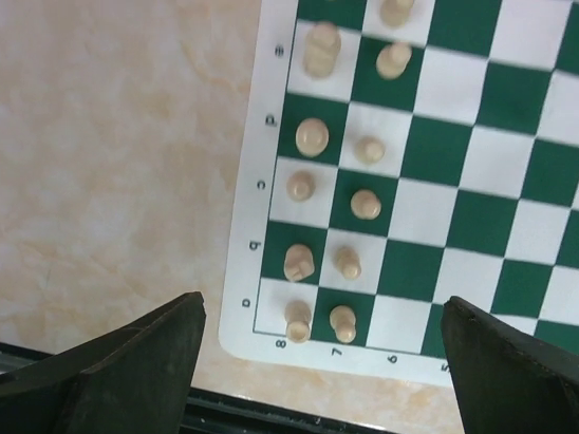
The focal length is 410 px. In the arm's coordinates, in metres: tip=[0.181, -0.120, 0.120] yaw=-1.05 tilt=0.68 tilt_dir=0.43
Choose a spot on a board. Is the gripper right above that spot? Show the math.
Board: pixel (509, 182)
Where the gripper would land: (311, 262)
Gap right in the image ≈ 0.122 m
Gap up in the image ≈ 0.042 m
Image right, in the arm's axes = (cos(yaw), sin(yaw)) = (cos(-1.05), sin(-1.05)) = (0.498, -0.867)
Image up, in the arm's axes = (-sin(yaw), cos(yaw)) = (0.867, 0.498)
Move = gap right × image right + gap up × image up = 0.122 × (0.498, -0.867) + 0.042 × (0.867, 0.498) = (0.097, -0.085) m
Goal = tip + move = (0.181, -0.120) + (0.097, -0.085) = (0.278, -0.205) m
Length of the move = √(0.097² + (-0.085)²) = 0.129 m
Lined up (within 0.02 m)? 0.129 ≥ 0.02, so no
